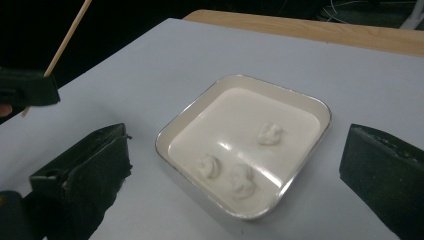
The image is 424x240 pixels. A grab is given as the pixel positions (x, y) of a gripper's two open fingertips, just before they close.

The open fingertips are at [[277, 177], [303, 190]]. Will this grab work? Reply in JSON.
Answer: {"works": true}

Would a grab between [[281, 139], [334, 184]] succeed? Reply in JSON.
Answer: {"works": true}

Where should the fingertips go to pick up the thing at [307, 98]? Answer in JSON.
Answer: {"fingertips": [[285, 159], [317, 176]]}

